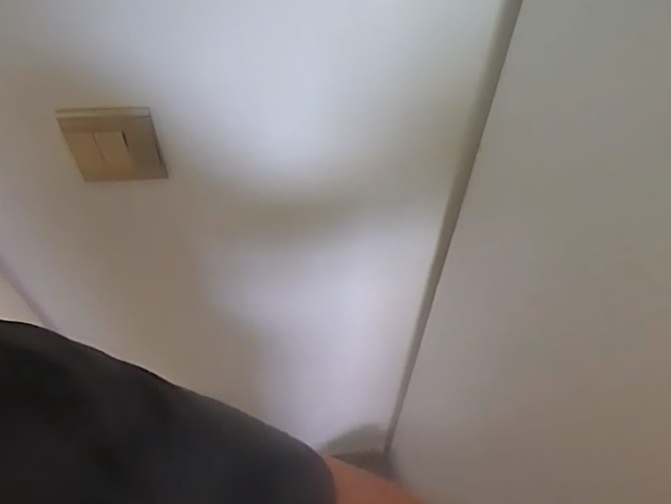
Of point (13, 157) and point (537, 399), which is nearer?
point (13, 157)

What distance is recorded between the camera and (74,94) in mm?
493

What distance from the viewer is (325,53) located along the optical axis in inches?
18.80

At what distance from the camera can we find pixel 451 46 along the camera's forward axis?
492 millimetres

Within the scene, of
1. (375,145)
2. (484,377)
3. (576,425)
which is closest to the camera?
(375,145)

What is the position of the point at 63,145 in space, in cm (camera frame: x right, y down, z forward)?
(-26.9, -10.6, 54.0)

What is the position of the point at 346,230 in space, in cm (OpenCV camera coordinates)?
(1.4, -2.7, 70.4)

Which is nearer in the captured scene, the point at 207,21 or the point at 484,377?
the point at 207,21

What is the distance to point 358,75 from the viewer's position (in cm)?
51.1

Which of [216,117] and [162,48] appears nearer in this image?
[162,48]

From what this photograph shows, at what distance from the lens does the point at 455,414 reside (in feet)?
2.98

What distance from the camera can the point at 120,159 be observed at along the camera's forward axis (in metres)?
0.56

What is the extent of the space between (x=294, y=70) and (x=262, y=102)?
0.05 m

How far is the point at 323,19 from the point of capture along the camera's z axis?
43.4 centimetres

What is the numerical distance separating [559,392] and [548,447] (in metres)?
0.09

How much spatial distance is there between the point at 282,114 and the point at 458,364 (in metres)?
0.53

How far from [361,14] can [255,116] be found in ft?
0.53

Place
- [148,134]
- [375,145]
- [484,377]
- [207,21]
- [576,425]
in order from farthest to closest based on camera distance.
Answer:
[484,377]
[576,425]
[375,145]
[148,134]
[207,21]

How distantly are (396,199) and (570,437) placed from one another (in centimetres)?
44.1

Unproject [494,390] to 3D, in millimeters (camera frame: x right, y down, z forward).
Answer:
(253, 219, 860)

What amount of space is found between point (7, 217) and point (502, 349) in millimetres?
682

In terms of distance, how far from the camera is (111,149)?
0.54 m

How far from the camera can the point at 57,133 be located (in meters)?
0.53
